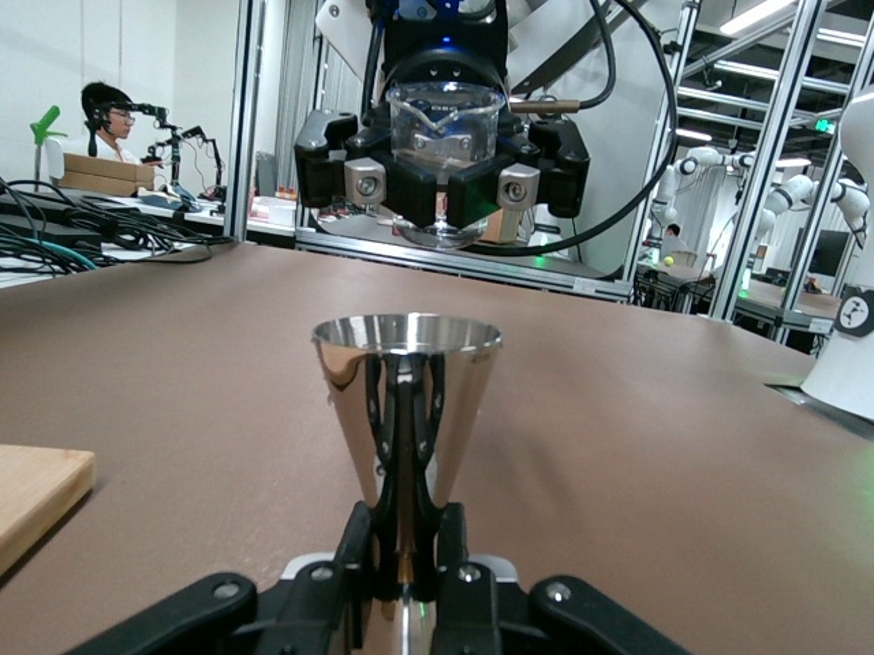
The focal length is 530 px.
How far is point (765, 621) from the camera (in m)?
0.25
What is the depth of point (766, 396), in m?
0.66
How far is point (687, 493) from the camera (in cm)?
36.5
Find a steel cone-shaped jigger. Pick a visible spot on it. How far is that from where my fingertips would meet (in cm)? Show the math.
Where the fingertips would meet: at (408, 533), depth ≈ 16.4 cm
Steel cone-shaped jigger: at (404, 374), depth ≈ 10.7 cm
Forward = object depth − fingertip depth = 10.7 − 16.4 = -5.7 cm
Right of the fingertips ≈ 0.3 cm
Down from the fingertips ≈ -5.4 cm
Total distance = √(forward² + right² + down²) = √((-5.7)² + 0.3² + (-5.4)²) = 7.9 cm
